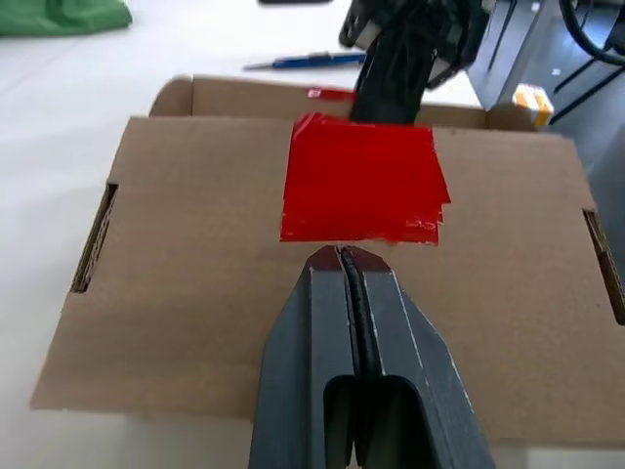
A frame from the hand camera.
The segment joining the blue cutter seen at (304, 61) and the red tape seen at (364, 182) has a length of 11.4 inches.
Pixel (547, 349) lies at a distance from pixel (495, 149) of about 2.8 inches.
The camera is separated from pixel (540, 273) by 4.5 inches.
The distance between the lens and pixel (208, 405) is 3.5 inches.
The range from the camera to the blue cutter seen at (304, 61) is 14.5 inches.
